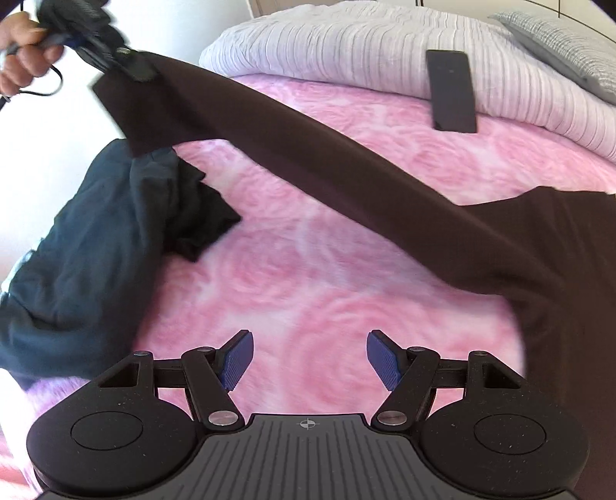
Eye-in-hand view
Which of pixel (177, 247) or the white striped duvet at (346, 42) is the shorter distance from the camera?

pixel (177, 247)

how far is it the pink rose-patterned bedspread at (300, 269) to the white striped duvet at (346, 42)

17.7 inches

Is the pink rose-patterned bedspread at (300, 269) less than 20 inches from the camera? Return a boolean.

true

